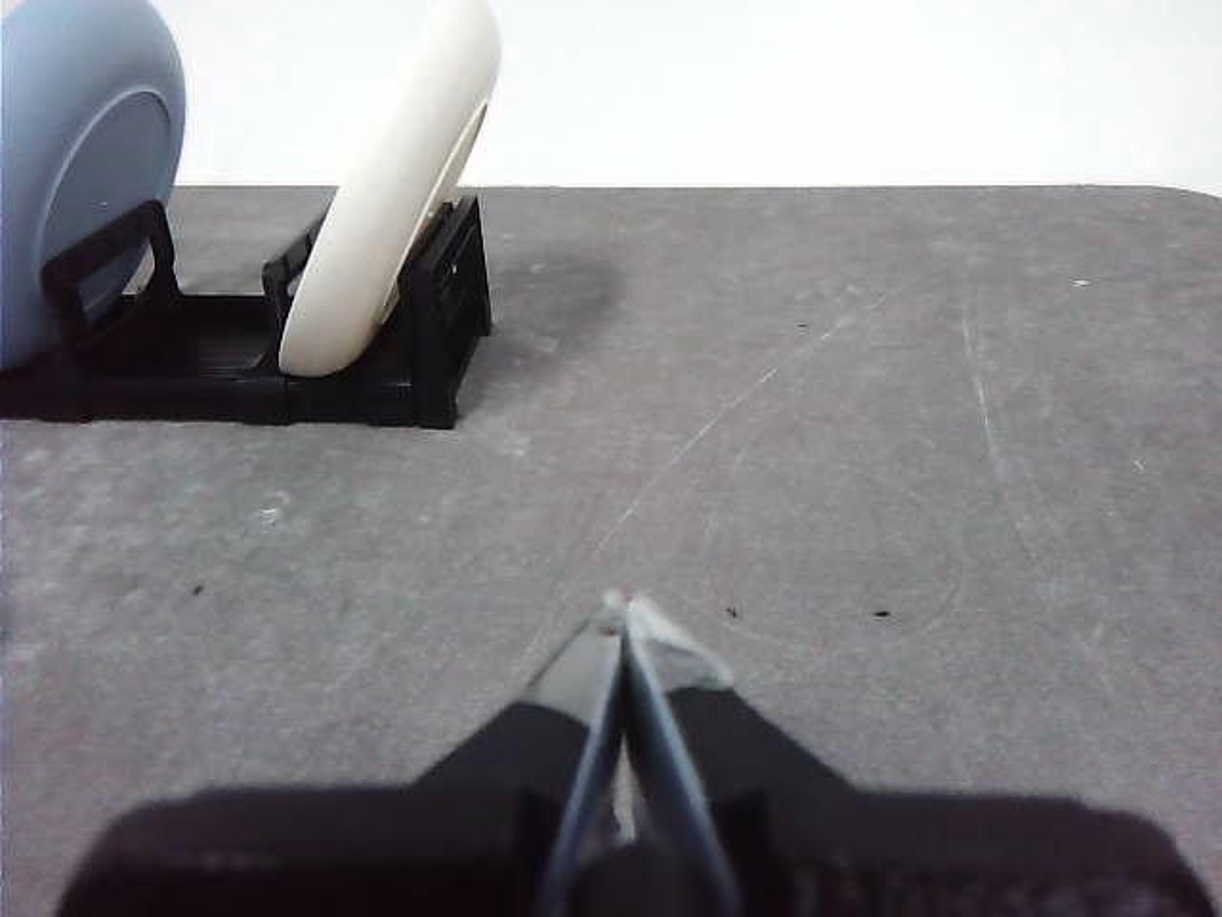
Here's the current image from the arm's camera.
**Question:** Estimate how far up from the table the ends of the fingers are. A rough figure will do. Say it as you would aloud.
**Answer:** one hundred twenty millimetres

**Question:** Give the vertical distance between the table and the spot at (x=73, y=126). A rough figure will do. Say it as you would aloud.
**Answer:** one hundred thirty-five millimetres

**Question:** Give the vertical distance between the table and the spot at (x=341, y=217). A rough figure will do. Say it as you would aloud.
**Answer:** one hundred thirteen millimetres

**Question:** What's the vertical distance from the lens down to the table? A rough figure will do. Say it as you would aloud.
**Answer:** two hundred fifteen millimetres

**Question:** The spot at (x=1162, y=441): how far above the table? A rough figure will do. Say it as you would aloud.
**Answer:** zero millimetres

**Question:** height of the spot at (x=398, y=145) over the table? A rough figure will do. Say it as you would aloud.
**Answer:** one hundred thirty-five millimetres

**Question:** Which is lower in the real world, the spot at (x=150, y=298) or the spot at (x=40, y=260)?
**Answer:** the spot at (x=150, y=298)

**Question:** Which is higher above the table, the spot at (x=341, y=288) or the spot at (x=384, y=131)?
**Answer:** the spot at (x=384, y=131)

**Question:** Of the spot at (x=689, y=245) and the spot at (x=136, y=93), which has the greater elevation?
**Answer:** the spot at (x=136, y=93)

